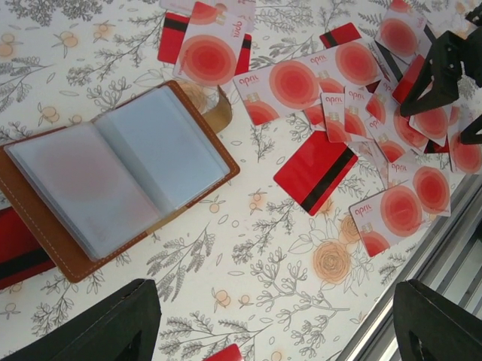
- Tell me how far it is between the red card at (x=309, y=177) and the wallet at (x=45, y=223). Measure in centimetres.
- The distance is about 21.6 cm.
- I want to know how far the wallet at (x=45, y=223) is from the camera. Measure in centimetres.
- It's 20.8 cm away.
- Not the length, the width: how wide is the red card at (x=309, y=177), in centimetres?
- 5.3 cm wide.
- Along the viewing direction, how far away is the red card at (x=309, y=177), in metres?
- It's about 0.319 m away.
